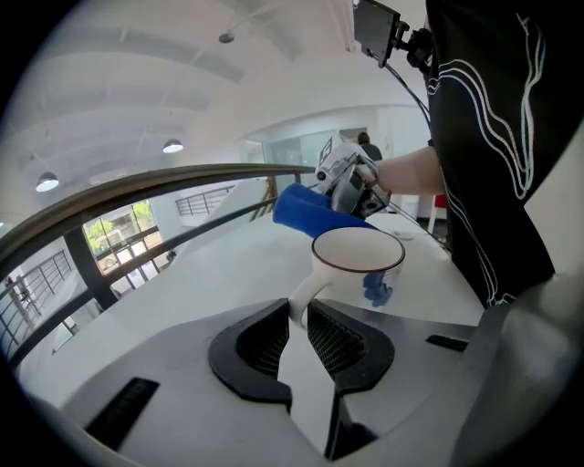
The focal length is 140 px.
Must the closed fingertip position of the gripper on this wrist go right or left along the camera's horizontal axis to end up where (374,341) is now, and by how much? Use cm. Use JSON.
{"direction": "right", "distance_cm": 2.8}

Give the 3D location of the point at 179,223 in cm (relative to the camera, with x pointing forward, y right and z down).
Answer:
(462.0, -473.0, -35.2)

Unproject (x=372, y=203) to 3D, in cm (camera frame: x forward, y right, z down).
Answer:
(22.2, 13.5, -5.1)

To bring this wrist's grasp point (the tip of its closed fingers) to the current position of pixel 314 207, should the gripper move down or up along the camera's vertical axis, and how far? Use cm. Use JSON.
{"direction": "up", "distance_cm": 8.0}

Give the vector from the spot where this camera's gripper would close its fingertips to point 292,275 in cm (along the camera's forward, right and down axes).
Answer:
(12.8, -1.4, 2.3)

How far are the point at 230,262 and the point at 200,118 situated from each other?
17.595 feet

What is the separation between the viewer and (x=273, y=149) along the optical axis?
15.510 ft

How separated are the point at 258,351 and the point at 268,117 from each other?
4012mm

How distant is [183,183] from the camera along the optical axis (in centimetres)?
41.4

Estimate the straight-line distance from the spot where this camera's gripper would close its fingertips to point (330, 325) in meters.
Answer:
0.040

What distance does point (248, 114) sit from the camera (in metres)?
2.809

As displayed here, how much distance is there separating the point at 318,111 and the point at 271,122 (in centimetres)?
117.2

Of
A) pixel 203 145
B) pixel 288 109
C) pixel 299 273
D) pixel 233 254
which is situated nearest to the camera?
pixel 299 273

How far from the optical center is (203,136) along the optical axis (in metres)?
3.371

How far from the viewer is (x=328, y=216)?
14.3cm

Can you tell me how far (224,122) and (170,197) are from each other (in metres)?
3.715

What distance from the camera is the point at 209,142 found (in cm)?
347.8

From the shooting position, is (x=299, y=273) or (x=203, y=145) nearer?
(x=299, y=273)

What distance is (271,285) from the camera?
22.1cm

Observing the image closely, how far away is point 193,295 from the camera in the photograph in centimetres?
19.8

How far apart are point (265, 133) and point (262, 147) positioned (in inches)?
34.88

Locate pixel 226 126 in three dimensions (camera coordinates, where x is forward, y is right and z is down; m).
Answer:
(3.094, -1.959, -3.016)

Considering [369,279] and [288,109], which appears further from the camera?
[288,109]

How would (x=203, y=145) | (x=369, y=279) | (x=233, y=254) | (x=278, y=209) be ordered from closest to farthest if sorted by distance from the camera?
(x=369, y=279), (x=278, y=209), (x=233, y=254), (x=203, y=145)

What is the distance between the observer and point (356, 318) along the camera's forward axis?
0.070m

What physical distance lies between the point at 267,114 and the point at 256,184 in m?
1.809
